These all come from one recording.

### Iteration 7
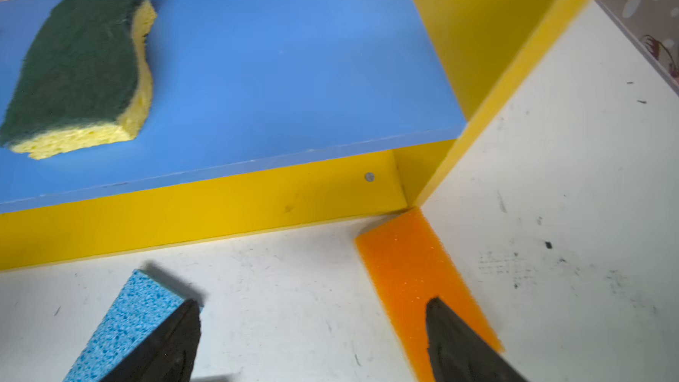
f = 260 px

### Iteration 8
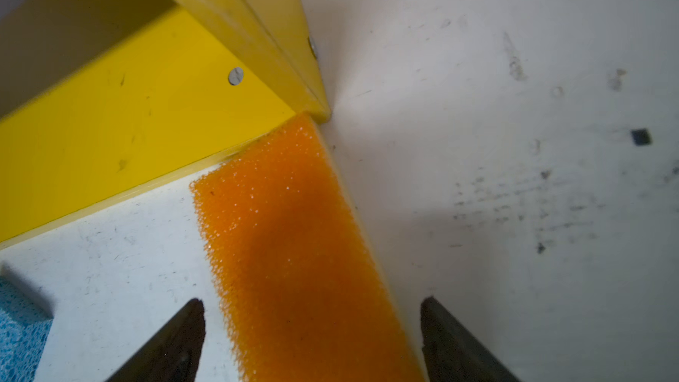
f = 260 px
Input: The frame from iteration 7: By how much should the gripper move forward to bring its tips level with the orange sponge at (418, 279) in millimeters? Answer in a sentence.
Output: The forward offset of the orange sponge at (418, 279) from the gripper's fingertips along the tool axis is 86 mm.
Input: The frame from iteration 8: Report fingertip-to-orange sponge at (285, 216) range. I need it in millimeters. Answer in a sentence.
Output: The Euclidean distance from the gripper fingertips to the orange sponge at (285, 216) is 33 mm.
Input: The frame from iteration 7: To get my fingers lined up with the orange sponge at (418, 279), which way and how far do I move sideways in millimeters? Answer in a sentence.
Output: The left-right offset of the orange sponge at (418, 279) with respect to the end effector is 90 mm right.
